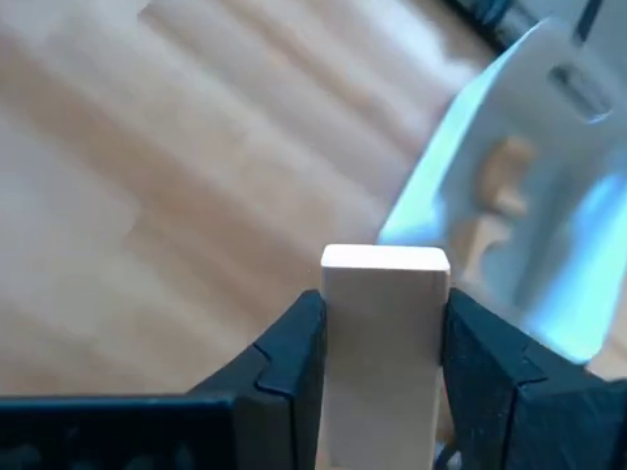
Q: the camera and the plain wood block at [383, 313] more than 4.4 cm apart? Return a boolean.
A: true
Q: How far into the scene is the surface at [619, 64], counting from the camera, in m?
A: 1.924 m
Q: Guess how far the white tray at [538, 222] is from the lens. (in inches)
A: 13.8 in
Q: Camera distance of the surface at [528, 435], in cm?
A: 5.5 cm
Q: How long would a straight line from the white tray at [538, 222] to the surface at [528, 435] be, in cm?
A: 33.9 cm
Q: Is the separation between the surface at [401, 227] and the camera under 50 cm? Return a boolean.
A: true
